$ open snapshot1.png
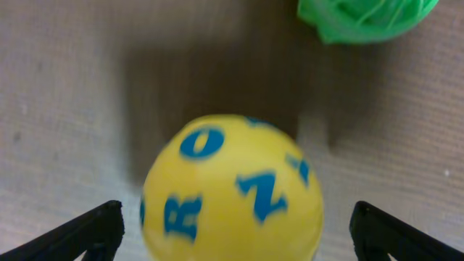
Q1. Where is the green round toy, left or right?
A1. right

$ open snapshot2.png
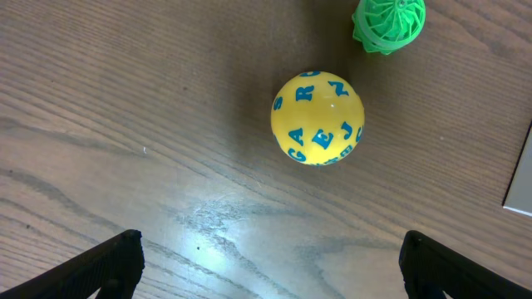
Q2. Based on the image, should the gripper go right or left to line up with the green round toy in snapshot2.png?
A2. right

